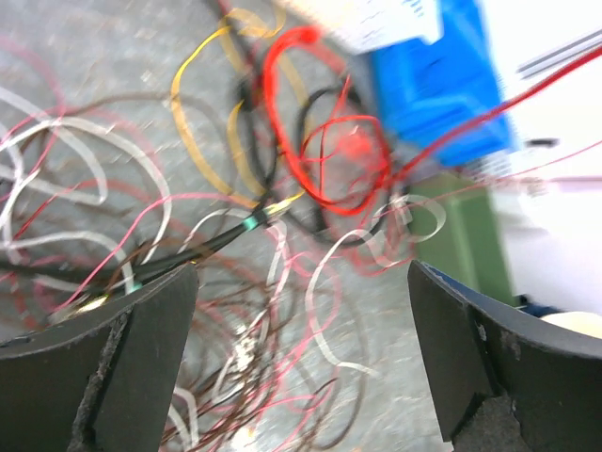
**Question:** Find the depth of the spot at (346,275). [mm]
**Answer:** 381 mm.

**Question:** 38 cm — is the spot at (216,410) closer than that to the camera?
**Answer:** yes

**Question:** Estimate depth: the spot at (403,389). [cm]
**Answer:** About 40.5 cm from the camera.

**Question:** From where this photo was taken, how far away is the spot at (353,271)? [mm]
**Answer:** Roughly 390 mm from the viewpoint.

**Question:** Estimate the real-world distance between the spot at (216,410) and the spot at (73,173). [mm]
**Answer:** The distance is about 178 mm.

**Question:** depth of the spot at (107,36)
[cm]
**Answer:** It's 25.7 cm away.

